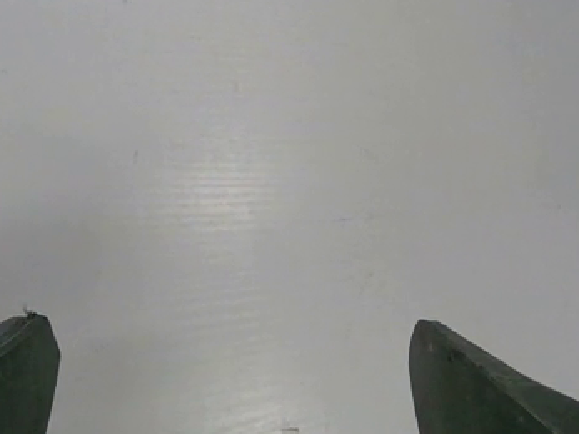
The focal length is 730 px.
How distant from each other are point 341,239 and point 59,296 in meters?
0.124

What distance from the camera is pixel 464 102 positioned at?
365mm

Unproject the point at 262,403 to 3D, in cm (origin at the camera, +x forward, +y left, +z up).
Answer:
(27.7, 1.1, -7.2)

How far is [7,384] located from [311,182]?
0.632ft

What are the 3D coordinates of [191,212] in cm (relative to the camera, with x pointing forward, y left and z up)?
(26.4, 3.6, 0.1)

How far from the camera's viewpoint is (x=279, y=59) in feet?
0.966

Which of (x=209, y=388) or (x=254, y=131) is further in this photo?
(x=254, y=131)

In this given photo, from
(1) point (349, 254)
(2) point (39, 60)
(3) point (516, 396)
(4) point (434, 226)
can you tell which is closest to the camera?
(3) point (516, 396)

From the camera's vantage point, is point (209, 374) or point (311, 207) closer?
point (209, 374)

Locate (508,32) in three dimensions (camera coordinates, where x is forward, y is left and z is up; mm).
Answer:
(391, -114, 97)

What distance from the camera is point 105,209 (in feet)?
0.798

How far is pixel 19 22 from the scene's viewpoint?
0.754 feet

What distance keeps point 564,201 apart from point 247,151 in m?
0.215

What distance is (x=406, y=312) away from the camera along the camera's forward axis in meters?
0.329

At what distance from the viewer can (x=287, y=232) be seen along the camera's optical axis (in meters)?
0.290

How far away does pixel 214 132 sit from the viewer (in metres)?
0.273

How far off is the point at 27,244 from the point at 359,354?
14.9cm

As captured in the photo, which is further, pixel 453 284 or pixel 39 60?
pixel 453 284

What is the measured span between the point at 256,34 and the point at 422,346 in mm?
181

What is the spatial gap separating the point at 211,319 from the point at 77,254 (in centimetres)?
5.7

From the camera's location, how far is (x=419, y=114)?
0.343 metres

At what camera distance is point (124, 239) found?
246 millimetres

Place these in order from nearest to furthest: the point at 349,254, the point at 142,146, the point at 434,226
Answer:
the point at 142,146
the point at 349,254
the point at 434,226
